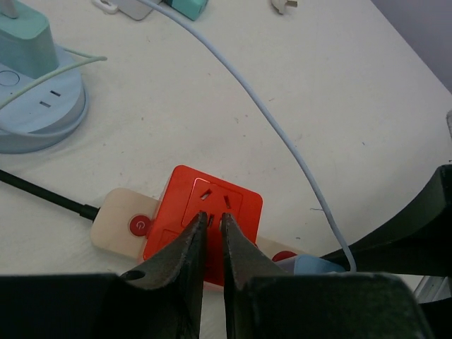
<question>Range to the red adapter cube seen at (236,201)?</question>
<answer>165 mm</answer>
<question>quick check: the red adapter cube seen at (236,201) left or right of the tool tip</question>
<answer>right</answer>
